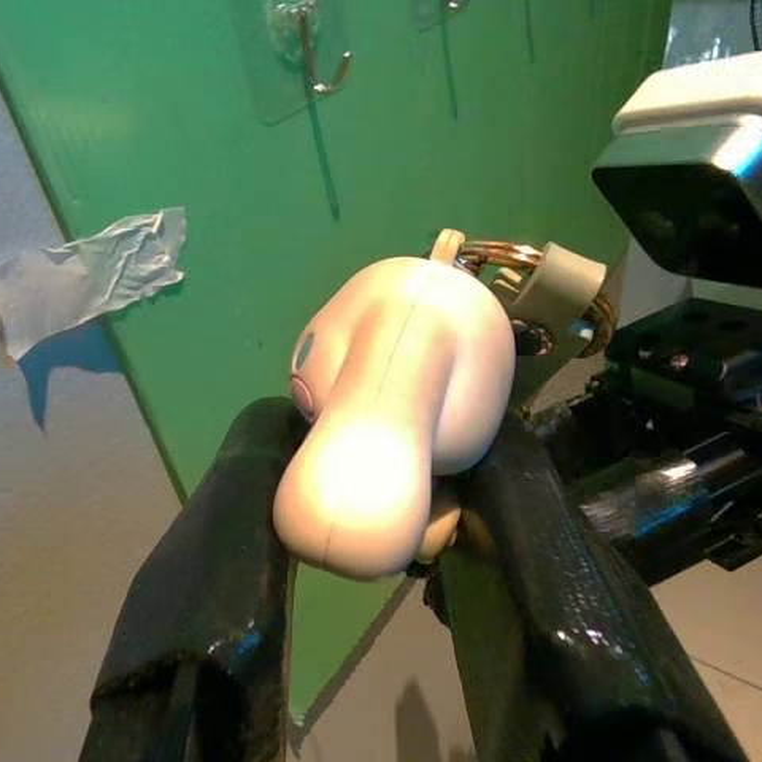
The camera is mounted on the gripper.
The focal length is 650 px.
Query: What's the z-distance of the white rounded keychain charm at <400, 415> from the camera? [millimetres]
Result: The depth is 69 millimetres.
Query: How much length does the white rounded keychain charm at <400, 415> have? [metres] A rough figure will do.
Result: 0.04 metres.
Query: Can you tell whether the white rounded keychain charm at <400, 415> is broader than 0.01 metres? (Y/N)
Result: Y
